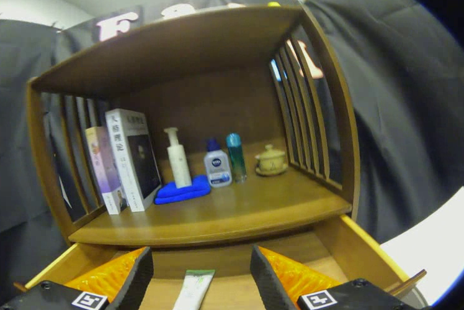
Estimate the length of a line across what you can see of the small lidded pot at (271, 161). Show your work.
Actual span ≈ 8.0 cm
Edge pixels: (255, 160), (286, 160)
Apparent span = 286 - 255 = 31 px
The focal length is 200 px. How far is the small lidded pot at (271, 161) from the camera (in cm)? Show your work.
Distance = focal length * actual span / apparent span = 200 * 8.0 / 31 = 51.6 cm
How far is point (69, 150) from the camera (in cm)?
39.6
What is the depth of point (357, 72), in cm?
72.5
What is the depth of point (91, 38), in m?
0.920
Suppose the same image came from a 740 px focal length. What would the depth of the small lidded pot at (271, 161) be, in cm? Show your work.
Distance = focal length * actual span / apparent span = 740 * 8.0 / 31 = 191.0 cm
